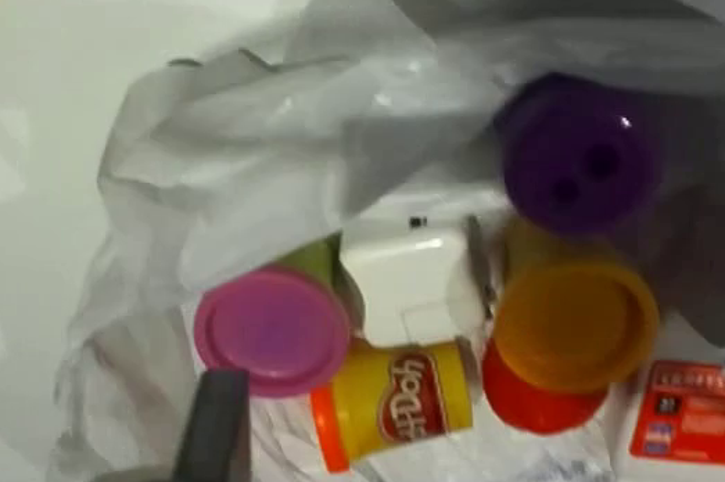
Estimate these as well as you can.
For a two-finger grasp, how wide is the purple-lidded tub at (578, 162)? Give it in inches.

approx. 1.7 in

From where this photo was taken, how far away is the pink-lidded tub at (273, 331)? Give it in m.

approx. 0.330 m

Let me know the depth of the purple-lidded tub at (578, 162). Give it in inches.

approx. 11.2 in

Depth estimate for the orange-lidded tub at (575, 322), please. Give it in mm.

approx. 323 mm

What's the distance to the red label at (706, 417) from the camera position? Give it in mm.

approx. 359 mm

